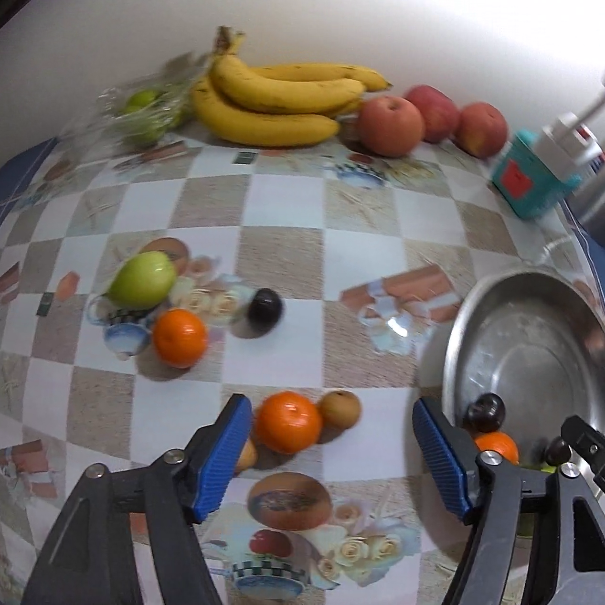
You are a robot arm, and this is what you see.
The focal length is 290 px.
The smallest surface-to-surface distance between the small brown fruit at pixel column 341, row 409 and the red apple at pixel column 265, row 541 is 8.0 centimeters.
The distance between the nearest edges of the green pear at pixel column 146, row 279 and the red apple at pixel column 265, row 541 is 16.3 centimeters.
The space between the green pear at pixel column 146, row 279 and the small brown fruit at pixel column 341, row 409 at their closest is 12.4 centimeters.
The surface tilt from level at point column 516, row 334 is 3 deg.
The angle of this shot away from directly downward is 24 deg.
